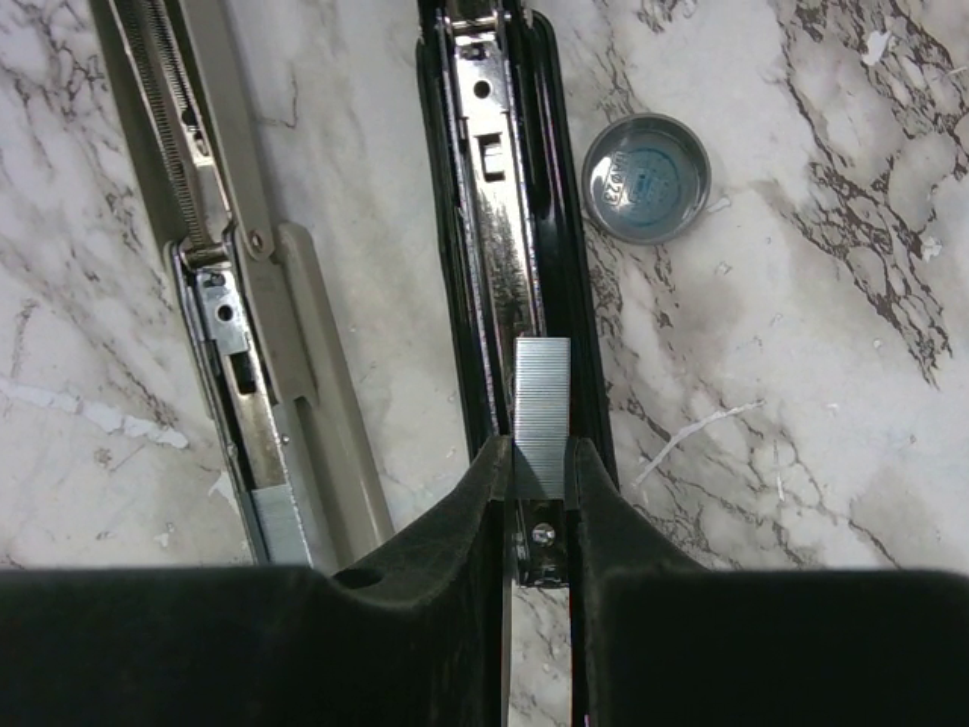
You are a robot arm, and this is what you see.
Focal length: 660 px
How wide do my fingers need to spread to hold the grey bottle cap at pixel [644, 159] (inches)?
1.3 in
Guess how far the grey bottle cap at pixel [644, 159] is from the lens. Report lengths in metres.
0.165 m
